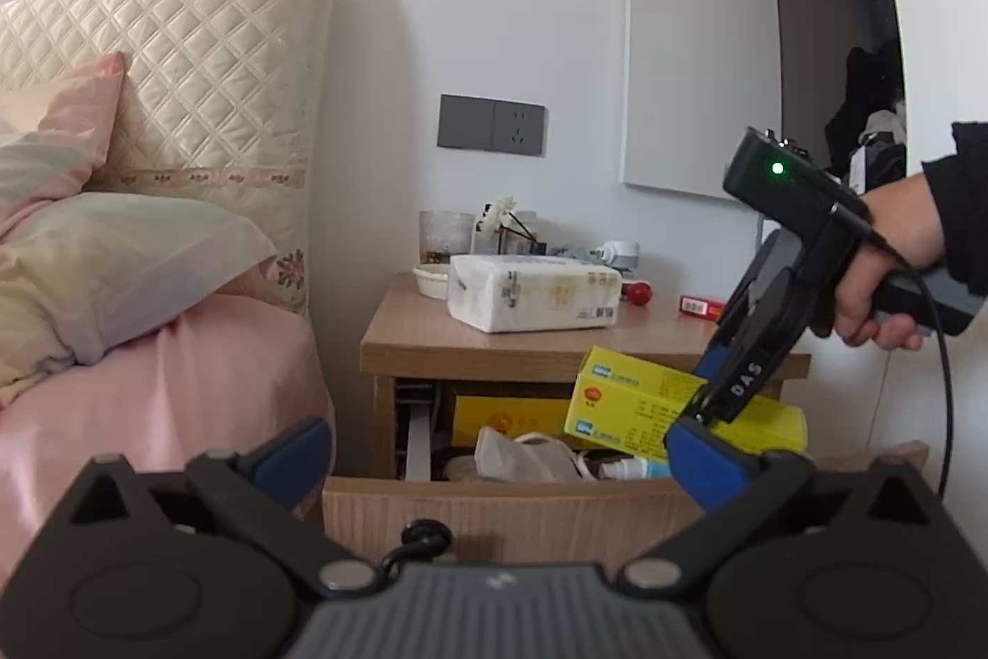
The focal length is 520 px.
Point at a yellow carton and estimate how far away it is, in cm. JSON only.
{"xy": [631, 396], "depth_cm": 30.1}
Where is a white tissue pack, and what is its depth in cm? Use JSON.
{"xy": [495, 294], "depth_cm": 41.7}
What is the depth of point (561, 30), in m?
0.805
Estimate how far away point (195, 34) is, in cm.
55.4
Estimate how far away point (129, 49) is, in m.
0.528
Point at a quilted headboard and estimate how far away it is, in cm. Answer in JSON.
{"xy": [222, 47], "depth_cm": 56.8}
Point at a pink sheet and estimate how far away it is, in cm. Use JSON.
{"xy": [226, 377], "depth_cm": 35.1}
